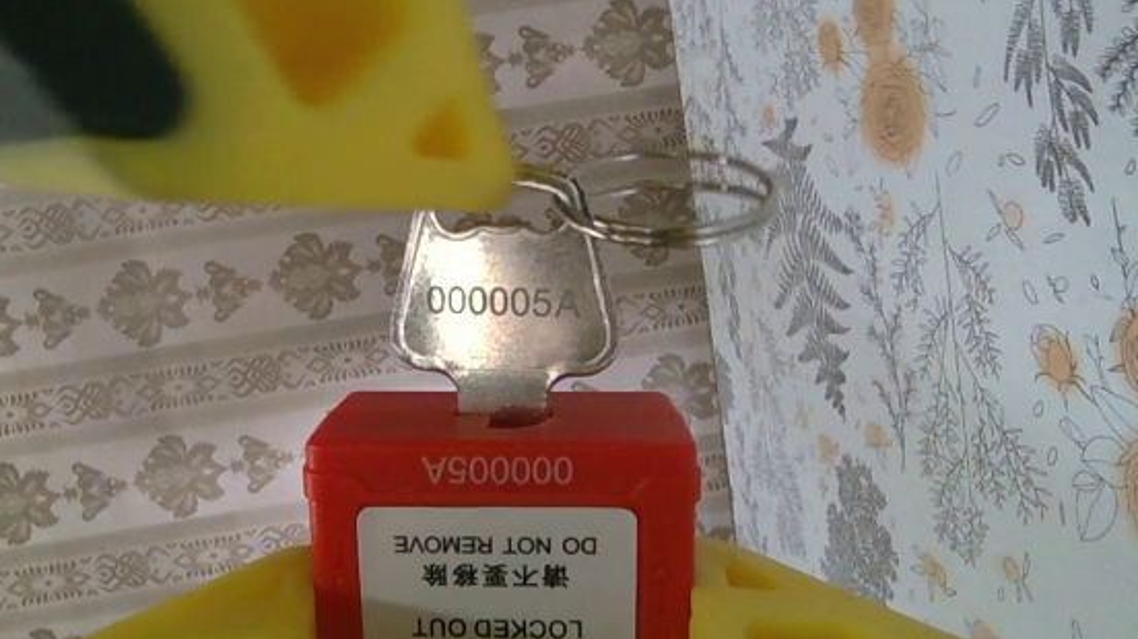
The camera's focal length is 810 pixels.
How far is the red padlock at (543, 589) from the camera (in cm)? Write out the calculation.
Actual size ≈ 3.7 cm
Opposite edges: (314, 589), (691, 589)
Apparent size = 691 - 314 = 377 px
Distance = focal length * actual size / apparent size = 810 * 3.7 / 377 = 7.9 cm
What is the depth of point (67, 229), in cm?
62.0
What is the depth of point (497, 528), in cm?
7.6
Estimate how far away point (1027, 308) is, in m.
0.264
